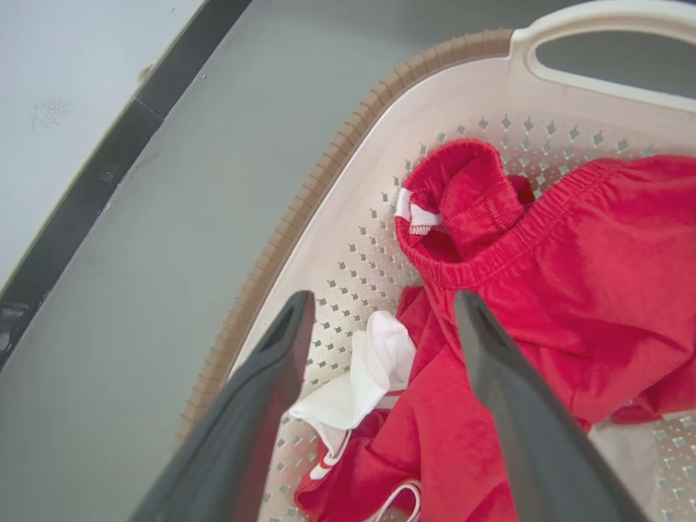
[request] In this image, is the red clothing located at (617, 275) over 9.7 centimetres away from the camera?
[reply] Yes.
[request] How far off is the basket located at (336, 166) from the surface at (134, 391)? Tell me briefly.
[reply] The distance is about 37.3 centimetres.
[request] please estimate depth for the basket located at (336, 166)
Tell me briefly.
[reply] Somewhere near 19.6 centimetres.
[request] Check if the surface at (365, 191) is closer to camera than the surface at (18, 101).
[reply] Yes.
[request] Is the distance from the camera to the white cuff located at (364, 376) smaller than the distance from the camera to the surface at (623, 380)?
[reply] No.
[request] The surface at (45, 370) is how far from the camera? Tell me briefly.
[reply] The surface at (45, 370) sits about 48.2 centimetres away.
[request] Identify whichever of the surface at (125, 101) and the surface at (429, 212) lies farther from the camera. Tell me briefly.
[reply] It's the surface at (125, 101).
